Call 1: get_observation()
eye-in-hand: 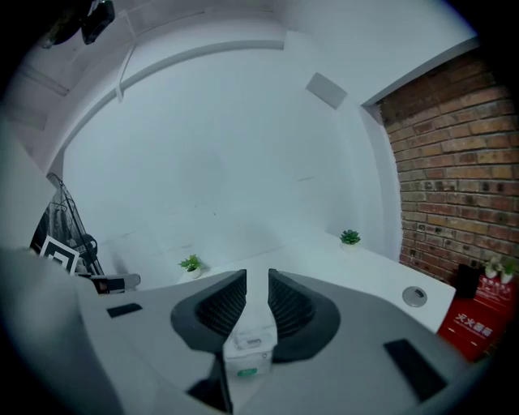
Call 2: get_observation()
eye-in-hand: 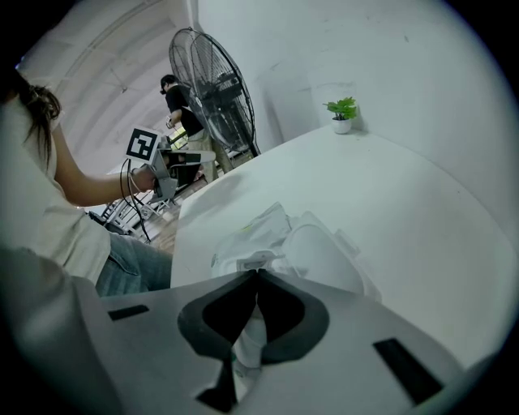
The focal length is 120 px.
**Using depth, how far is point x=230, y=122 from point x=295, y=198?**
about 0.709 m

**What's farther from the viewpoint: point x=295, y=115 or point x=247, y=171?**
point x=295, y=115

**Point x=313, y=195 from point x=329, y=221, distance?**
about 0.053 m

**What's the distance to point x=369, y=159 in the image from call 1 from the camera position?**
about 0.491 m

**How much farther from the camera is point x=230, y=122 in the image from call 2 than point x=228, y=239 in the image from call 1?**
0.088 m

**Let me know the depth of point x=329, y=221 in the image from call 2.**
about 0.153 m

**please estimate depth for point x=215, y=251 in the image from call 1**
about 0.545 m

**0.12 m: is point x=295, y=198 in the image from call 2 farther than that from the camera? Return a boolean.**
true

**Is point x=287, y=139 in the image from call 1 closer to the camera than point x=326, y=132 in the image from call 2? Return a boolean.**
false

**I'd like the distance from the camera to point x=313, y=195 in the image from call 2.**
about 0.190 m

